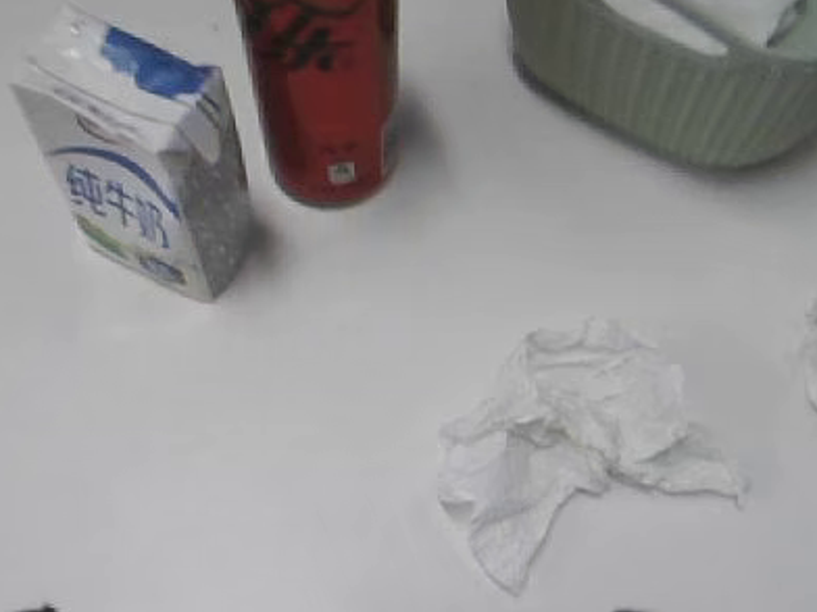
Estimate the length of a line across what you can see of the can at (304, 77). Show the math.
Physical size ≈ 5.2 cm
Opposite edges: (253, 77), (397, 77)
Size in pixels = 397 - 253 = 144 px
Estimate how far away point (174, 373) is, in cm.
40.7
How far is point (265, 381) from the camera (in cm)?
40.3
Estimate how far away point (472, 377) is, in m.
0.397
